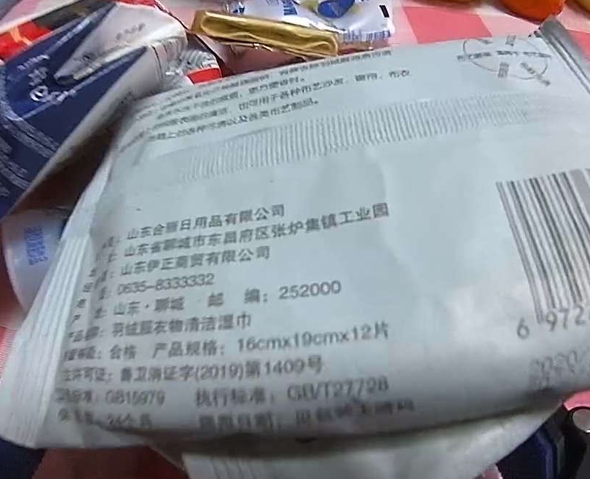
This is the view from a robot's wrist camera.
[request] Give the range difference of the spot at (x=85, y=84) relative to the spot at (x=244, y=440). Report lengths in centimeters.
[reply] 3.4
[request] Depth of the spot at (x=481, y=288) from the viewer, in centimeters?
[reply] 6.1
[request] How far does the spot at (x=76, y=28) sit from the spot at (x=481, y=288), in centimeters?
[reply] 10.8
[request] From the camera, how far is the spot at (x=512, y=217), in centimeters?
[reply] 6.6
[request] Which of these is closer to the viewer: the spot at (x=76, y=28) or the spot at (x=272, y=384)?
[reply] spot at (x=272, y=384)
[request] how far is it the spot at (x=512, y=217) to the spot at (x=244, y=440)
Report lengths in centimeters.
[reply] 5.5
